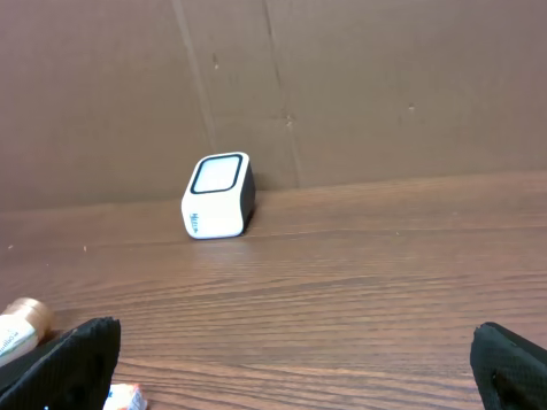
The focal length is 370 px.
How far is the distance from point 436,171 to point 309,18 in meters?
0.305

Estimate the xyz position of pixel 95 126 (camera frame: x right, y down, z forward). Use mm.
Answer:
(-339, -150, 731)

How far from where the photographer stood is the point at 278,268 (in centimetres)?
44.7

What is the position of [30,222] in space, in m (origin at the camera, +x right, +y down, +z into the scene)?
(-0.491, 0.035, 0.780)

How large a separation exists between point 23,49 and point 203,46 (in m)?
0.362

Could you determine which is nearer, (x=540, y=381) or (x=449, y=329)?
(x=540, y=381)

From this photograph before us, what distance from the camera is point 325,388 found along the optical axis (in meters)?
0.288

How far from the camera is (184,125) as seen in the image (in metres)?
0.673

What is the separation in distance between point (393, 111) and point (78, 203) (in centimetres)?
68.7

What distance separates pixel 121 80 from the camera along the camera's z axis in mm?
669

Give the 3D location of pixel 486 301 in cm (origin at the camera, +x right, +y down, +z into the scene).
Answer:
(19.5, 8.8, 32.9)

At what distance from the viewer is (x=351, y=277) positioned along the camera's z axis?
1.318 ft

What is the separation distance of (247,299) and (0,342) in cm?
23.2

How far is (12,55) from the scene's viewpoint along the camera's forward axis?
2.338 feet

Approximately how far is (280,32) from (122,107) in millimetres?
328

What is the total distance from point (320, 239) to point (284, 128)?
0.736 ft

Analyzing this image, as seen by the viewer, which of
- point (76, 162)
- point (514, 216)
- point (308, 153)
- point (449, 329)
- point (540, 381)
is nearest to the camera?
point (540, 381)

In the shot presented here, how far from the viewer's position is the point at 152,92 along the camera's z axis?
660mm

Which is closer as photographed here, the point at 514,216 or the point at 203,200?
the point at 514,216

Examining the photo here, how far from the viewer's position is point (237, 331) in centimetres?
36.7

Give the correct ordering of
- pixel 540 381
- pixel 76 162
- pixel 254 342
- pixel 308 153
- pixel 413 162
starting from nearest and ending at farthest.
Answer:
pixel 540 381, pixel 254 342, pixel 413 162, pixel 308 153, pixel 76 162

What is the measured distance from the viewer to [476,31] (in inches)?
19.01
